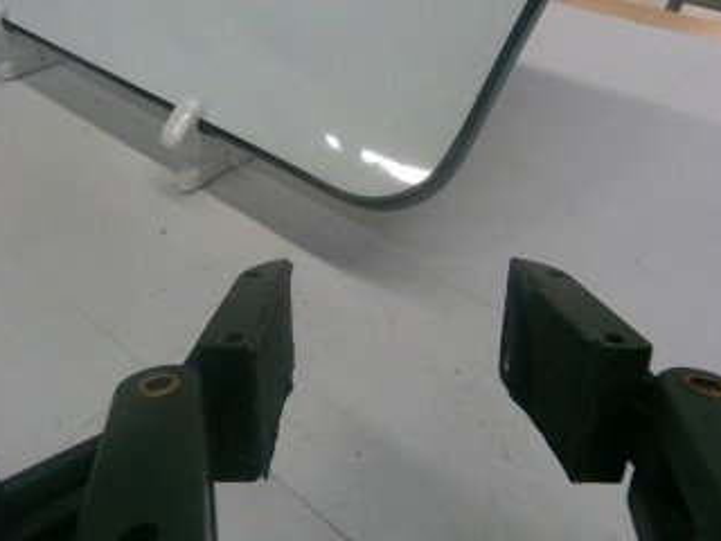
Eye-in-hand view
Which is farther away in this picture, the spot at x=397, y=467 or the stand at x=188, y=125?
stand at x=188, y=125
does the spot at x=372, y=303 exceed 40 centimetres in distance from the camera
No
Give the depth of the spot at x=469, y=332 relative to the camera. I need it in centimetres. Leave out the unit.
17.6
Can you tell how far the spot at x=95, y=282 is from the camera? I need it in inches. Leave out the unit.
7.4
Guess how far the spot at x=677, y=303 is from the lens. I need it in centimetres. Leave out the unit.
18.6
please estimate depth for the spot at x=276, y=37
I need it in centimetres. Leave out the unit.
19.6
